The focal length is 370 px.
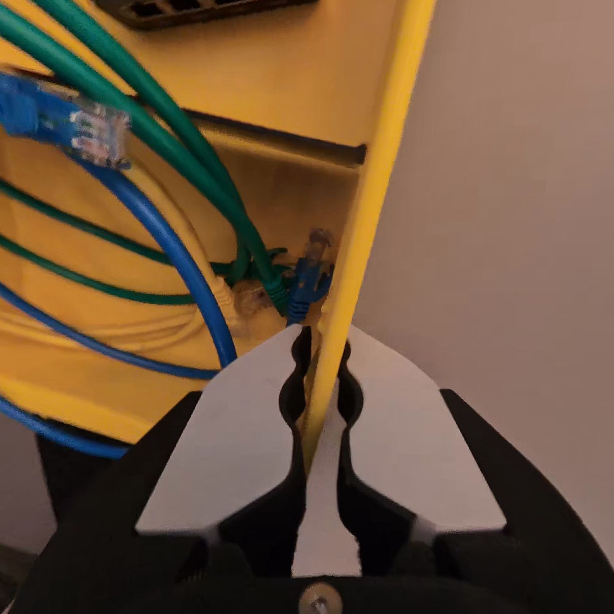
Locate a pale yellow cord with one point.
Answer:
(225, 292)

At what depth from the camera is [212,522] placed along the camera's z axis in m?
0.061

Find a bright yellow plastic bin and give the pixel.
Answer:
[390,150]

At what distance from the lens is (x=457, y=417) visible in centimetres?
8.3

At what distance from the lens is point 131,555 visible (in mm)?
57

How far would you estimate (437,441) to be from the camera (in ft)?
0.251

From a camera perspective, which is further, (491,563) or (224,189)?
(224,189)

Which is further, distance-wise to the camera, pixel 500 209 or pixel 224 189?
pixel 500 209

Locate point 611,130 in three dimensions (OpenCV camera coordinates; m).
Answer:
(0.120, -0.067, 0.148)

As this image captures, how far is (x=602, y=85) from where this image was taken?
14.6cm

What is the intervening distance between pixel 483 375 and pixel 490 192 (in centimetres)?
8.8

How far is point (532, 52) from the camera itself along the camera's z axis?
0.149 m

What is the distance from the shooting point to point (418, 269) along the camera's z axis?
0.584ft

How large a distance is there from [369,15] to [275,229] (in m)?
0.086

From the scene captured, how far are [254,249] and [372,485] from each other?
9.7 centimetres

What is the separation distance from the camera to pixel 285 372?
10.2 centimetres

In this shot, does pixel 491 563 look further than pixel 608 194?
No

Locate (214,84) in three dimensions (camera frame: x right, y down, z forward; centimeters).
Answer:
(-3.8, -9.0, 17.0)

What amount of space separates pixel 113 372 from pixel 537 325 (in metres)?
0.231
